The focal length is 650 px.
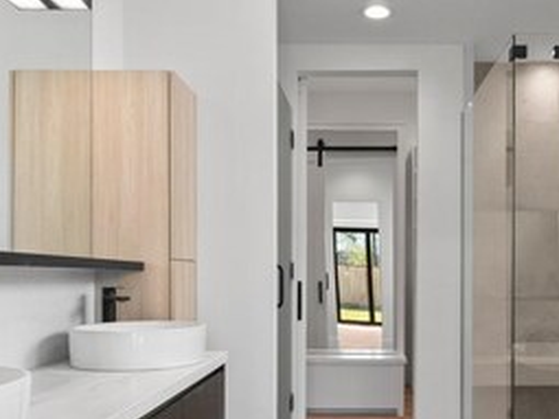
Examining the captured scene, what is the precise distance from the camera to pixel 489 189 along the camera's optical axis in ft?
11.0

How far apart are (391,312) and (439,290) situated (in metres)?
1.34

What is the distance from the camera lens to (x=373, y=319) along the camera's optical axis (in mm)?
5237

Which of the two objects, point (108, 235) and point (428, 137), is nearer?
point (108, 235)

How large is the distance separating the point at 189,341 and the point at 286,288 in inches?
67.1

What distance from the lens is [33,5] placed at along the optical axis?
7.74ft

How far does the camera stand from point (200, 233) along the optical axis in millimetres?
3043

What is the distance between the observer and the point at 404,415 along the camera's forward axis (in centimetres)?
477

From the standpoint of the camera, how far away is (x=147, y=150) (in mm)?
2784

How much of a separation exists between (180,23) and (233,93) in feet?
1.30

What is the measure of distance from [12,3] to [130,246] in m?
0.97

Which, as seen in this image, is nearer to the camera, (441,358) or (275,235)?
(275,235)

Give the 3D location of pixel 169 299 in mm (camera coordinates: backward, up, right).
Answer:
(-2750, -381, -438)

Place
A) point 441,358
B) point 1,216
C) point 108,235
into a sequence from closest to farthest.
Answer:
point 1,216 < point 108,235 < point 441,358

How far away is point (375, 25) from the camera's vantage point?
3781mm

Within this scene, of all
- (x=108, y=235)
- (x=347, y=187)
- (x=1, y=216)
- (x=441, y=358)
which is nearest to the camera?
(x=1, y=216)

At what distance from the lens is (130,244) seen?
276cm

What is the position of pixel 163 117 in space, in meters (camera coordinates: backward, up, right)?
(-2.80, 0.35, -0.45)

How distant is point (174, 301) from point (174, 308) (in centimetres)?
3

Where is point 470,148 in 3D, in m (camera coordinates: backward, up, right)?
(-3.87, 0.36, 1.15)

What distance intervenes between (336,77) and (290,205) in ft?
4.01

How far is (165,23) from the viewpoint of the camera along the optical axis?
319cm

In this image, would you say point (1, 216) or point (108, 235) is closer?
point (1, 216)
